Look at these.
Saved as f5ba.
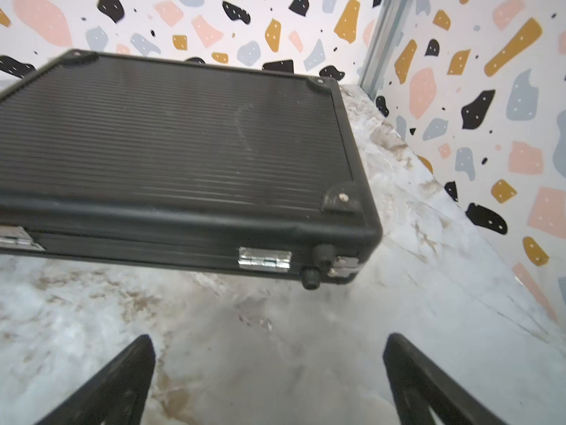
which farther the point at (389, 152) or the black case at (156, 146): the point at (389, 152)
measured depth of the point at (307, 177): 162 mm
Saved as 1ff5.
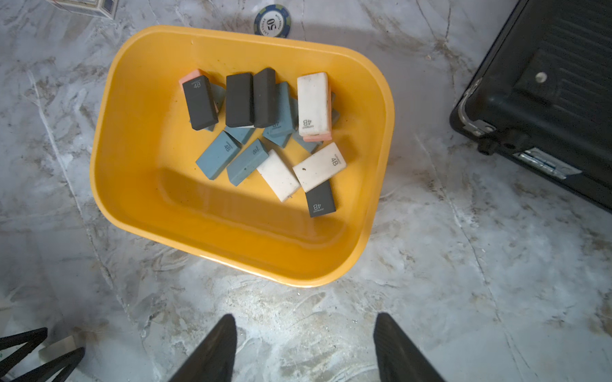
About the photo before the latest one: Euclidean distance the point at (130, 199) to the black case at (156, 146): 47 mm
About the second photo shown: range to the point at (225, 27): 258 mm
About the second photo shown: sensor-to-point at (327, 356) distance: 222 mm
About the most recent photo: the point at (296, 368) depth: 228 mm
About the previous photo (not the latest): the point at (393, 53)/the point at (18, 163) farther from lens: the point at (393, 53)
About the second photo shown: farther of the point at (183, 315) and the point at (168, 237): the point at (183, 315)
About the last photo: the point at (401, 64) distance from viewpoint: 219 mm
